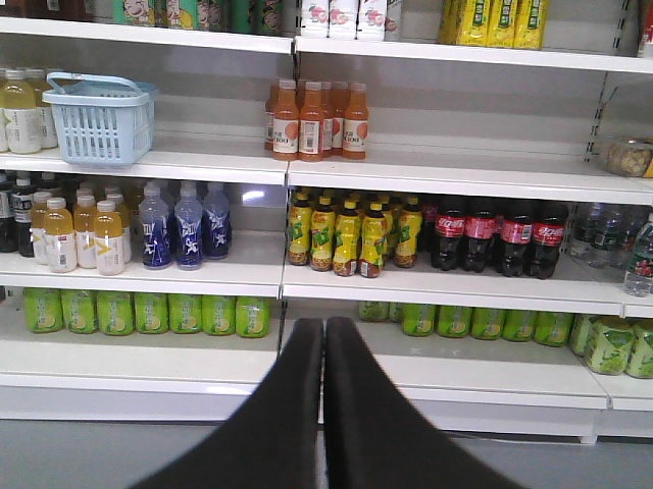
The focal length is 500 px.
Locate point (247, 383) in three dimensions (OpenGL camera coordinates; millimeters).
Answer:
(-199, -404, -1324)

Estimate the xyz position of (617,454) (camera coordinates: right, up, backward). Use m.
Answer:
(0.738, -0.568, -1.272)

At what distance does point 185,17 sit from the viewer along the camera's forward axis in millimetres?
1100

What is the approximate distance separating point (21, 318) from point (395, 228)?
1.143 meters

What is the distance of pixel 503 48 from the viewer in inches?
46.45

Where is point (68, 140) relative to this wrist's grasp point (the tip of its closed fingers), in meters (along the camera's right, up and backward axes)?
(-0.548, 0.223, -0.975)

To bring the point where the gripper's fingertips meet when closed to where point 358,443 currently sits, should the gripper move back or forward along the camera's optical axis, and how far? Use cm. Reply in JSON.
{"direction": "back", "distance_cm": 5.1}

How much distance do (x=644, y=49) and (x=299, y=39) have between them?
776 millimetres

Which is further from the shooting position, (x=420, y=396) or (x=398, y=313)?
(x=398, y=313)

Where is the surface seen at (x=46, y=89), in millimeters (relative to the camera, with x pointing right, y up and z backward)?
(-657, 334, -1208)

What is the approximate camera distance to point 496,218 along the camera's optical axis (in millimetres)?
1215

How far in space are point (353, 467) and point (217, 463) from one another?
0.056 ft

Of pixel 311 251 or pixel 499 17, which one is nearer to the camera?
pixel 499 17

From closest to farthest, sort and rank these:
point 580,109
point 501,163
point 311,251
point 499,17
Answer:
point 499,17, point 501,163, point 311,251, point 580,109

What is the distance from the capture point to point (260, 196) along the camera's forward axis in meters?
1.593

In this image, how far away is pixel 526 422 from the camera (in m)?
1.257

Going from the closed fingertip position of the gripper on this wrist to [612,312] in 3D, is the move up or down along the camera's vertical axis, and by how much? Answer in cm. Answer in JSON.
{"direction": "down", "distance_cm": 15.8}

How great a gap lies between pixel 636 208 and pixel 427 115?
600mm

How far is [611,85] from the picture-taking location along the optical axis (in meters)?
1.462

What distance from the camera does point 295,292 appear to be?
1.300m

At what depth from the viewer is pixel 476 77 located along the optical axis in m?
1.457

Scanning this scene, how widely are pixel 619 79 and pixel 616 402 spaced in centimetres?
89.2

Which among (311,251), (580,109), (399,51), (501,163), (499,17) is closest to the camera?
(399,51)

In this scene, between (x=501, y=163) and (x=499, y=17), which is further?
(x=501, y=163)

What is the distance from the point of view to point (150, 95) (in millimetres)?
1187

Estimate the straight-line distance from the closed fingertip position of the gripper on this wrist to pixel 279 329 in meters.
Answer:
1.488

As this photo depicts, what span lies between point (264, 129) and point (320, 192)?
0.300m
